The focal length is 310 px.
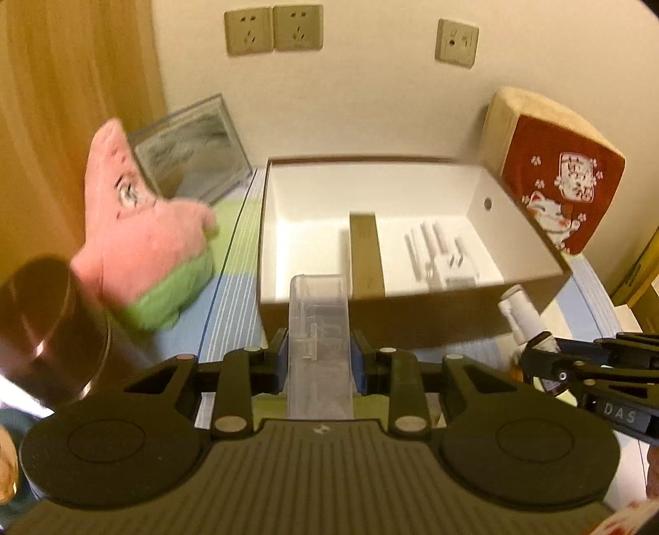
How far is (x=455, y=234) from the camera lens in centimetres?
46.8

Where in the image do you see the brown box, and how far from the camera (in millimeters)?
(412, 321), 273 millimeters

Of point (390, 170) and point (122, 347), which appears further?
point (390, 170)

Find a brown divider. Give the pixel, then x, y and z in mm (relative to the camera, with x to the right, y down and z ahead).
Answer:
[365,251], at (53, -12, 357)

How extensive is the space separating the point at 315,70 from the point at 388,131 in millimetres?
189

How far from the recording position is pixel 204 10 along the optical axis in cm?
36.4

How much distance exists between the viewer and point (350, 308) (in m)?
0.24

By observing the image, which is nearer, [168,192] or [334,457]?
[334,457]

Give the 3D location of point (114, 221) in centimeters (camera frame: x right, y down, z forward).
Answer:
(-21.7, -4.3, 26.7)

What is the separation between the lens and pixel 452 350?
33.1 cm

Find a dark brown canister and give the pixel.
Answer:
[45,325]

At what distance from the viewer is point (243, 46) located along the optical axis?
425 millimetres

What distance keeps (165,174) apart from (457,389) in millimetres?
476

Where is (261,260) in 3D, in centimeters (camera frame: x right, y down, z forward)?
(-5.4, -0.1, 27.4)

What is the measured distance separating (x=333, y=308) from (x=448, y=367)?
67mm

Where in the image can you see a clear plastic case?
(319,329)

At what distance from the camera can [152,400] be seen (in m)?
0.06

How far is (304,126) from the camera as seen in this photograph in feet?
1.80

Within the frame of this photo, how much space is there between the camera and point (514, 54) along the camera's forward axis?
420mm

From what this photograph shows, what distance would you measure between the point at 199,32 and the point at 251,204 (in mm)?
340

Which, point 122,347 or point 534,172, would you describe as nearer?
point 122,347
